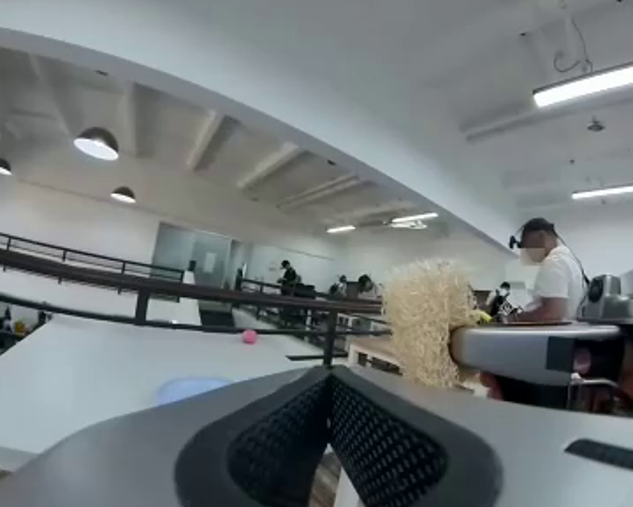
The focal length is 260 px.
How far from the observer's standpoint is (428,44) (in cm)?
223.1

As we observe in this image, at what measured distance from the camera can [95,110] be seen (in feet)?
12.513

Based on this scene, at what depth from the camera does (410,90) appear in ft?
9.007

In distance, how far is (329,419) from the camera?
3.92 inches

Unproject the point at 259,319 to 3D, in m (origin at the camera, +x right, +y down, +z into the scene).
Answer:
(-1.339, 1.554, 6.112)

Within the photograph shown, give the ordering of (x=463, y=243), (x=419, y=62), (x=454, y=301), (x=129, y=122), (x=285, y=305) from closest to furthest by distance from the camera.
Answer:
(x=454, y=301)
(x=285, y=305)
(x=419, y=62)
(x=129, y=122)
(x=463, y=243)

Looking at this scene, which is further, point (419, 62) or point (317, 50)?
point (419, 62)

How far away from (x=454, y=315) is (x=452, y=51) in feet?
11.000

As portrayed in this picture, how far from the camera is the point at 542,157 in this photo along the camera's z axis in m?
3.322

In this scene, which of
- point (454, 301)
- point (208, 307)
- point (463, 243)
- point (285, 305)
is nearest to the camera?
point (454, 301)

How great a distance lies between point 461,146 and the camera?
336.5 cm

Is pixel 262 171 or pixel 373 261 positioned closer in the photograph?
pixel 262 171

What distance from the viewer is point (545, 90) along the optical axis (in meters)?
1.534

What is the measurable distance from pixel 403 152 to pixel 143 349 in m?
2.674

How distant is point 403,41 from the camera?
2.254 m

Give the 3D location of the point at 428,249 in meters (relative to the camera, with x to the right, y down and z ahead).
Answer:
(2.694, -0.087, 6.105)

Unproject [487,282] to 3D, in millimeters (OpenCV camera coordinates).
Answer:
(3633, 660, 5043)

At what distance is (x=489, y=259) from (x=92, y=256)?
29.367 ft

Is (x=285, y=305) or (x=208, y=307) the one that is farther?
(x=208, y=307)

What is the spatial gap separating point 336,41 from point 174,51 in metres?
1.585

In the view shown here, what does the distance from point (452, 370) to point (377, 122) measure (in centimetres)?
263.8

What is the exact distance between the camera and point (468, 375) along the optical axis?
147mm

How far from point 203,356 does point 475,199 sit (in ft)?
12.726
